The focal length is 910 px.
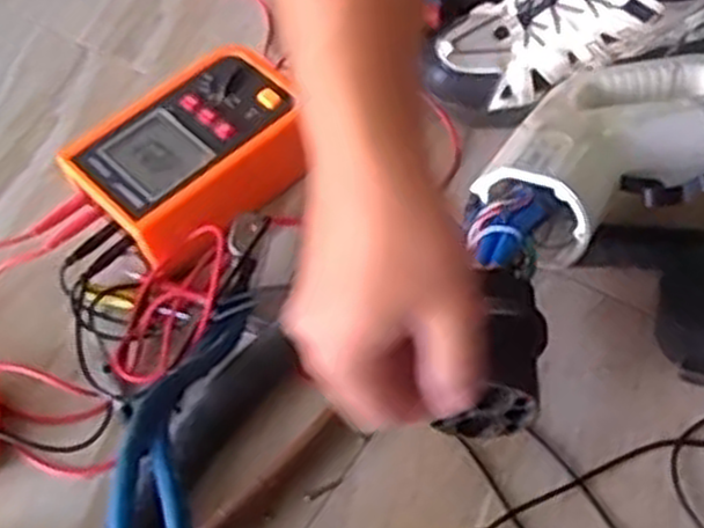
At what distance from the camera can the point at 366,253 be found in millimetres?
351

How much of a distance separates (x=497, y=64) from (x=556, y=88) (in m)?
0.05

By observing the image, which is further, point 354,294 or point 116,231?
point 116,231

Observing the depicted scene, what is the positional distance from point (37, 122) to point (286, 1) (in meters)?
0.52

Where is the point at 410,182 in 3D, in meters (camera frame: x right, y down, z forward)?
(0.023, -0.031, 0.345)

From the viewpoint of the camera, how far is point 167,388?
21.47 inches

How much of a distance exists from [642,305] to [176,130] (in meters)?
0.35

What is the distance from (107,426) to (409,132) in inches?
14.08

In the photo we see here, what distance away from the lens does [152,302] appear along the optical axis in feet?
2.10

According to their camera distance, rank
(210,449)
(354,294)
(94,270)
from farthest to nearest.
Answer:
(94,270) > (210,449) > (354,294)

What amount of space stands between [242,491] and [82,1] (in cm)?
51.2

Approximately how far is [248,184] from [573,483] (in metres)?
0.31

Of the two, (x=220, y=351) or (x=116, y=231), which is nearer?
(x=220, y=351)

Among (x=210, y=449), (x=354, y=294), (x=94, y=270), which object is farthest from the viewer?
(x=94, y=270)

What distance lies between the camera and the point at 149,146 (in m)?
0.67

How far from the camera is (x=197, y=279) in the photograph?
659 mm

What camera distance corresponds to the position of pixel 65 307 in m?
0.68

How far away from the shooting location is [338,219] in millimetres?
352

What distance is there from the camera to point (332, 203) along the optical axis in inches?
13.82

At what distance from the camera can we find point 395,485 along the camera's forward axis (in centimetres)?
56.4

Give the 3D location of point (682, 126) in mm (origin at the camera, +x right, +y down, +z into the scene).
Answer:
(224, -93, 586)

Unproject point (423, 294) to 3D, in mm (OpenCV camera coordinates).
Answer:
(29, 12, 356)

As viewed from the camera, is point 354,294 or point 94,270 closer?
point 354,294
